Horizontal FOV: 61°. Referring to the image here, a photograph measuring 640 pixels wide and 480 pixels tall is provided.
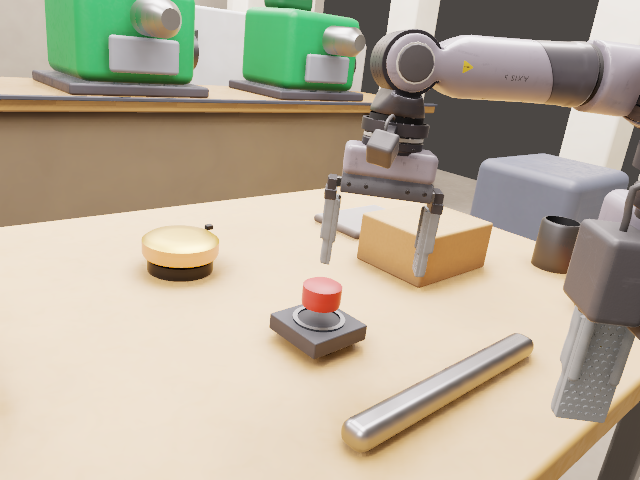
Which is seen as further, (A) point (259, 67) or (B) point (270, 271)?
(A) point (259, 67)

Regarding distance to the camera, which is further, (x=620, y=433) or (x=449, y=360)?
(x=620, y=433)

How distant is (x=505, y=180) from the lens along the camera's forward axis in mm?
2404

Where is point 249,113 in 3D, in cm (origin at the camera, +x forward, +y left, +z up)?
(329.5, 42.8, 76.8)

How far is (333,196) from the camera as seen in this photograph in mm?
573

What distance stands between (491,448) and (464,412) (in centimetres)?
5.7

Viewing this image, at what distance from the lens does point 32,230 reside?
3.166 ft

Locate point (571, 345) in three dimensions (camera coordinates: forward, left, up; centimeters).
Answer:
(29.7, -13.8, -5.8)

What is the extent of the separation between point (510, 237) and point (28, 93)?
2349mm

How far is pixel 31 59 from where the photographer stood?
606.4 centimetres

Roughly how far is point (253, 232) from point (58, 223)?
0.36m

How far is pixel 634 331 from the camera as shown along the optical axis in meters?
0.22

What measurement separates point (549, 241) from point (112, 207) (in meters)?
2.42

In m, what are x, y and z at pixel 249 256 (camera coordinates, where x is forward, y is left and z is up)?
(0.960, 0.125, -0.029)

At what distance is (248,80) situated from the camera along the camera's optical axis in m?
3.88

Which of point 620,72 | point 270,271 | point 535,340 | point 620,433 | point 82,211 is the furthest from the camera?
point 82,211

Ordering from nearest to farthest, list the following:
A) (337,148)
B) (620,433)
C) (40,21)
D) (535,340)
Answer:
(535,340) < (620,433) < (337,148) < (40,21)

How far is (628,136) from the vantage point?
3174 millimetres

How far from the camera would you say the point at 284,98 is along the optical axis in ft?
11.55

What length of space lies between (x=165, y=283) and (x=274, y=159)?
9.071 feet

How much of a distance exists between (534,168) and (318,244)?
5.362 feet

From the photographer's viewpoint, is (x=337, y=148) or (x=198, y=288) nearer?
(x=198, y=288)

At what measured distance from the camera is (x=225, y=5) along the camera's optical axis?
7397 millimetres
